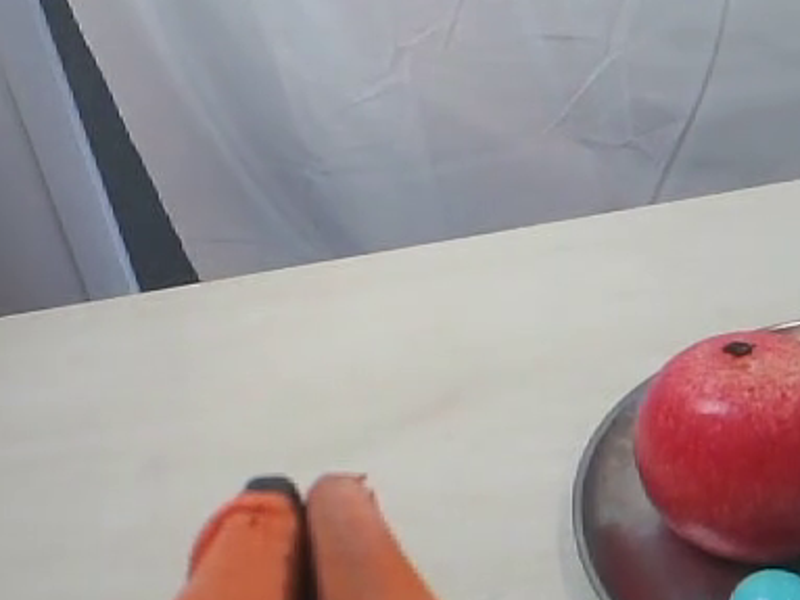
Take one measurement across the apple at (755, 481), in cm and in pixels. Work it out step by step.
Real span ≈ 7.9 cm
Endpoints: (755, 333), (755, 563)
Span in the image = 563 - 333 = 230 px
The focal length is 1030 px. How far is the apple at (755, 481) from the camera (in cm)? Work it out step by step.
Depth = focal length · real span / span in the image = 1030 · 7.9 / 230 = 35.4 cm
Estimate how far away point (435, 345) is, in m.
0.569
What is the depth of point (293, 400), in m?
0.559
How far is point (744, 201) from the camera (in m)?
0.624
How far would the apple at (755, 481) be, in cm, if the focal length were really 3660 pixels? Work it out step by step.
Depth = focal length · real span / span in the image = 3660 · 7.9 / 230 = 125.7 cm
